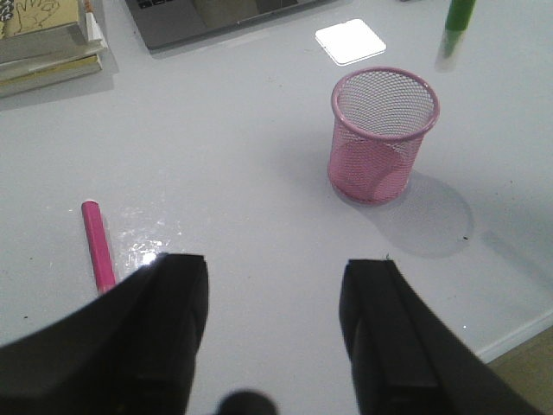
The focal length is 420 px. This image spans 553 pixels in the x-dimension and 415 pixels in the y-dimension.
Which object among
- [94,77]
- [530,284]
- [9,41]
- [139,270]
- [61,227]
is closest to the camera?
[139,270]

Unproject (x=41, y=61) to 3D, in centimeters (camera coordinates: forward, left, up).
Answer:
(50.7, 28.0, 15.0)

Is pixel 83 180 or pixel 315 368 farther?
pixel 83 180

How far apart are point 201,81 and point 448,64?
30.7cm

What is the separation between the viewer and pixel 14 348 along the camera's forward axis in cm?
7.1

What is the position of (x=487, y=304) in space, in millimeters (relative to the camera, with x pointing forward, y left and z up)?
(353, -174, -96)

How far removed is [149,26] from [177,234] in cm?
32.6

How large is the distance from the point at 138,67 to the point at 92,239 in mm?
255

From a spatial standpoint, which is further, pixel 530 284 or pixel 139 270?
pixel 530 284

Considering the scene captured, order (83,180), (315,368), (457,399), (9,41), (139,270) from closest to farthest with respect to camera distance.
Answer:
(457,399), (139,270), (315,368), (83,180), (9,41)

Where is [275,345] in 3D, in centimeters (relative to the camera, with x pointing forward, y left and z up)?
(33.8, 0.2, -12.5)

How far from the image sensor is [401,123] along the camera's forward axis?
1.303 ft

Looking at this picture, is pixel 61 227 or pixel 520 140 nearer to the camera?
pixel 61 227

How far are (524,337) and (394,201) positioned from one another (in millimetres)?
154

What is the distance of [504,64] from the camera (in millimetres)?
529

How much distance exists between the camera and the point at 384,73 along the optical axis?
1.242 feet

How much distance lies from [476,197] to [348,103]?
158mm

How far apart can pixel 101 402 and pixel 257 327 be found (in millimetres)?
284

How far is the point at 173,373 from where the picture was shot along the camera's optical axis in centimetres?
7.6

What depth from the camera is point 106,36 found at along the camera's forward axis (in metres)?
0.581

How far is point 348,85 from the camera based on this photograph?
1.229 feet

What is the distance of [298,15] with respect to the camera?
1.963 feet

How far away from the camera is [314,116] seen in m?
0.485
